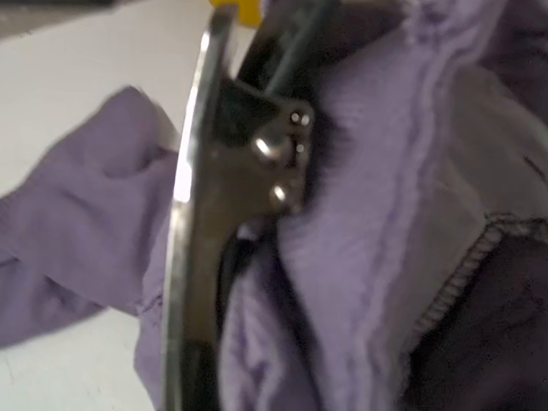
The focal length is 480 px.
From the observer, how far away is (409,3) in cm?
6.3

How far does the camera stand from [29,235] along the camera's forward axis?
403mm

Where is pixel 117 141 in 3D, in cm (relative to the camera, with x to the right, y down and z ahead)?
(-15.2, -5.9, 45.7)

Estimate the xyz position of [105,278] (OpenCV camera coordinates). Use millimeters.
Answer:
(-134, 52, 388)

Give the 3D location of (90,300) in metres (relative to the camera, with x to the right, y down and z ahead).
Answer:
(-0.149, 0.069, 0.395)

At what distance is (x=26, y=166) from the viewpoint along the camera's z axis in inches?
18.25

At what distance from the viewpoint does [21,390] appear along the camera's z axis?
14.62 inches

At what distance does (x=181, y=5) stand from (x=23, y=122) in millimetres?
251

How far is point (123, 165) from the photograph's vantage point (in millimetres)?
426

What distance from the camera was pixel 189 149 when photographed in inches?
2.57

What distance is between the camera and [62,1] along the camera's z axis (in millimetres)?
102

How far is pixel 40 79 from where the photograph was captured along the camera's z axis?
0.52 metres

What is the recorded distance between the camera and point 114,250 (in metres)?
0.38
